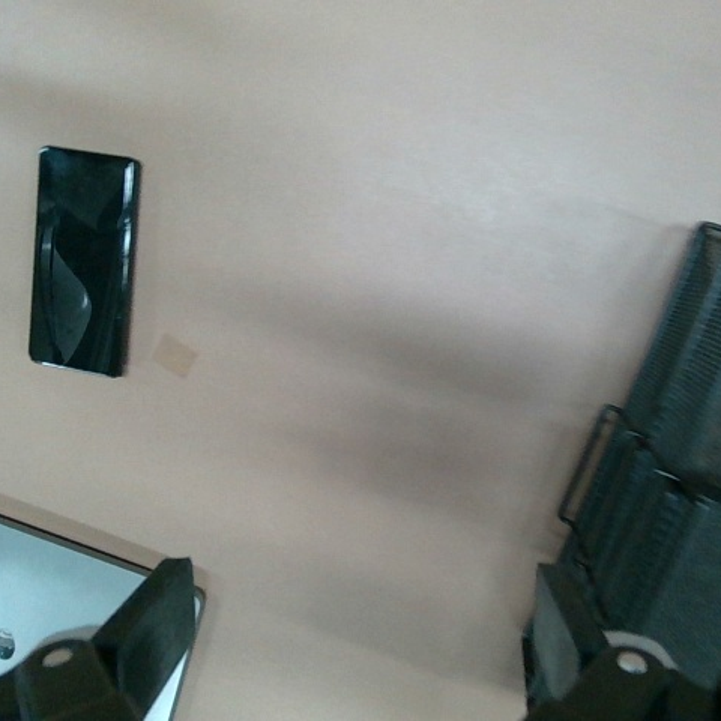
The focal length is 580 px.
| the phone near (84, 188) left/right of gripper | Left |
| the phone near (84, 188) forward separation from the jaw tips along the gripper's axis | 26.8 centimeters |
